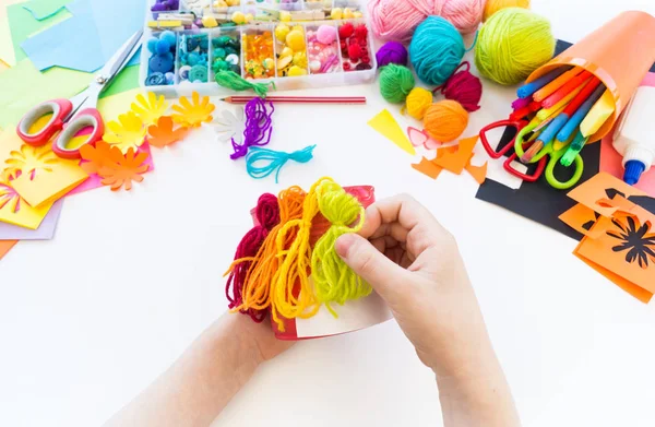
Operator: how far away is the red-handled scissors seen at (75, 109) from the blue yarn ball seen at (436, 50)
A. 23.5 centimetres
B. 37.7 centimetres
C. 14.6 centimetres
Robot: B
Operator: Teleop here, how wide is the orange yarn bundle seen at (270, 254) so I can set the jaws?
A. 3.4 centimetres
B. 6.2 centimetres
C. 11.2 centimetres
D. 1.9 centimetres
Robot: A
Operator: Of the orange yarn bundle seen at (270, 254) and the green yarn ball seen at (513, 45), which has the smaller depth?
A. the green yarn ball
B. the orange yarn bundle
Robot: B
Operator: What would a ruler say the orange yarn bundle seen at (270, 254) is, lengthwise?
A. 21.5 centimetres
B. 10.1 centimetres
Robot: B
